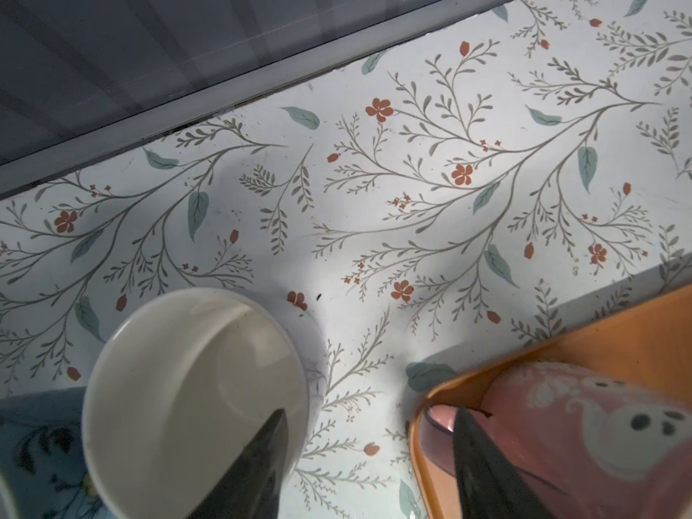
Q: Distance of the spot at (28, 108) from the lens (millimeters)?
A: 226 mm
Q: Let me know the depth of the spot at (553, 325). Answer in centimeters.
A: 18.6 cm
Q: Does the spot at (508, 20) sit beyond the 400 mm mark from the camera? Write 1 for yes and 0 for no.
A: 0
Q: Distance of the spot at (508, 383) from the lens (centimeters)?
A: 16.6 cm
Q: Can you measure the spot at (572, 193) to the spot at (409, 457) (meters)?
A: 0.204 m
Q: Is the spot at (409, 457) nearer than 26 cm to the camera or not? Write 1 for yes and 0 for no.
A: 1
